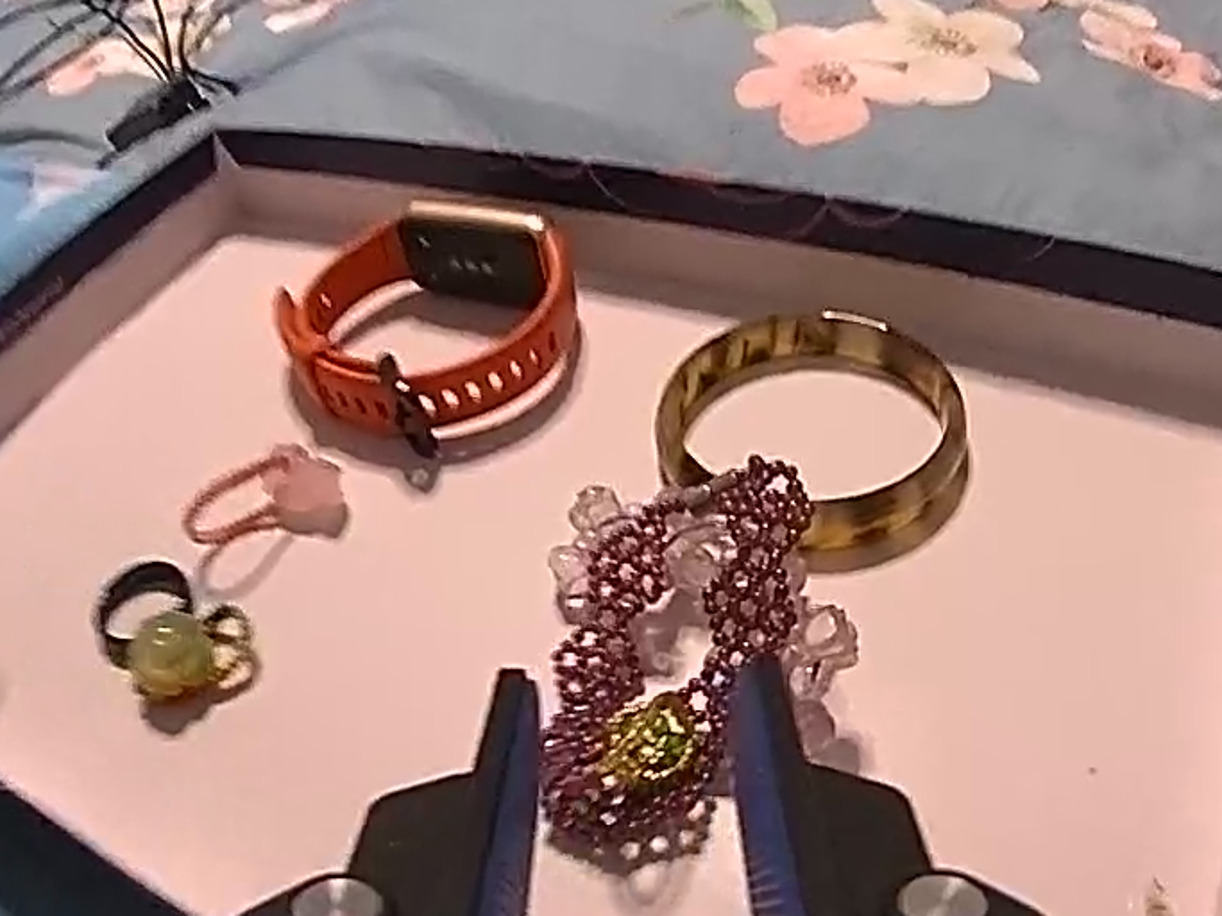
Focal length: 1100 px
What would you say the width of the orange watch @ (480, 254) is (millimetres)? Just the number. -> 66
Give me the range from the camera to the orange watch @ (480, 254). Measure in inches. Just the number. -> 10.1
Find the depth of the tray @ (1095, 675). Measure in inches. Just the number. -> 6.7
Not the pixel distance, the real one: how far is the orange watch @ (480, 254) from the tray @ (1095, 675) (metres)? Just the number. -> 0.164
